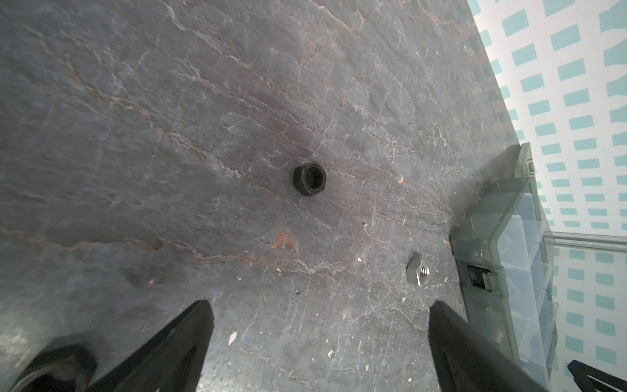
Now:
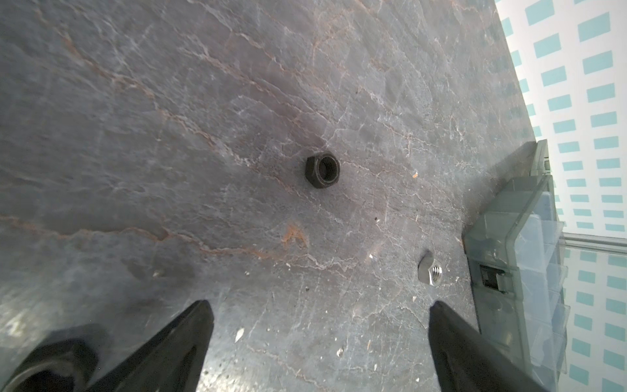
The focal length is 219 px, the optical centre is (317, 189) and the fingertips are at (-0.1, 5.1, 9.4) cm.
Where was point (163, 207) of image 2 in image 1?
[158, 218]
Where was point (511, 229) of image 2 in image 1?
[494, 229]
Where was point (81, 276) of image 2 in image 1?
[81, 285]
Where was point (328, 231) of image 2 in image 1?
[317, 236]
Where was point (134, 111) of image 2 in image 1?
[130, 130]
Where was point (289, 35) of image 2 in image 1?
[276, 55]
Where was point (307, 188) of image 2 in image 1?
[296, 196]
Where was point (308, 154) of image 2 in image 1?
[295, 164]
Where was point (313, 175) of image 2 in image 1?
[300, 184]
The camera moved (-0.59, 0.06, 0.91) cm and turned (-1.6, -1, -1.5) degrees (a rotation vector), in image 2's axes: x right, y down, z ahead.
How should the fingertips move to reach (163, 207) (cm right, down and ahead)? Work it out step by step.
Same point in image 1: (158, 218)
Lens distortion: small
With the camera's turn undone = (158, 218) rotated by (1.6, 1, 1.5) degrees = (164, 207)
Disparity in x = 164 − 163 = 1 px, too small to triangulate
Depth ≈ 10.2 cm
Right of the camera = (x − centre x) × depth ÷ focal length = (163 − 317) × 10.2 ÷ 219 = -7.2 cm
Down from the camera = (y − centre y) × depth ÷ focal length = (207 − 189) × 10.2 ÷ 219 = 0.8 cm
From the fingertips = (right, down, depth) − fingertips = (-7.2, 0.8, 10.2) − (-0.1, 5.1, 9.4) = (-7.1, -4.3, 0.8) cm
Between the fingers? no
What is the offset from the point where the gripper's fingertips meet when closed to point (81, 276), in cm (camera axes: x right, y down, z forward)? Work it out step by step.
Same point in image 1: (81, 285)
Lens distortion: small
With the camera's turn undone = (81, 285) rotated by (1.6, 1, 1.5) degrees = (89, 270)
Disparity in x = 89 − 81 = 8 px, too small to triangulate
Depth ≈ 8.7 cm
Right of the camera ≈ -9.4 cm
Down from the camera ≈ 3.3 cm
From the fingertips = (right, down, depth) − fingertips = (-9.4, 3.3, 8.7) − (-0.1, 5.1, 9.4) = (-9.3, -1.8, -0.7) cm
Between the fingers? no
